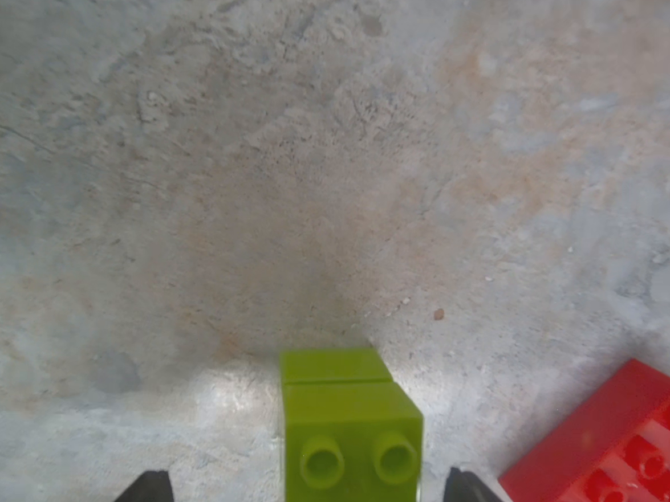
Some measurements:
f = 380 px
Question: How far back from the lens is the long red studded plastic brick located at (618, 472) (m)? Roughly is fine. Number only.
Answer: 0.12

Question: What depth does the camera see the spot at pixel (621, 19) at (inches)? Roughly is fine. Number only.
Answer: 4

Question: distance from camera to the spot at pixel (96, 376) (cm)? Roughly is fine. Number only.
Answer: 11

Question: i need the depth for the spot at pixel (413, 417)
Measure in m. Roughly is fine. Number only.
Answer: 0.08

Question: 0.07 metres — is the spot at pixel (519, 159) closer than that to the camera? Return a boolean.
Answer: false

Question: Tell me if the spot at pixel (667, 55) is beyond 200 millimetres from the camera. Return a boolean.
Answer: false

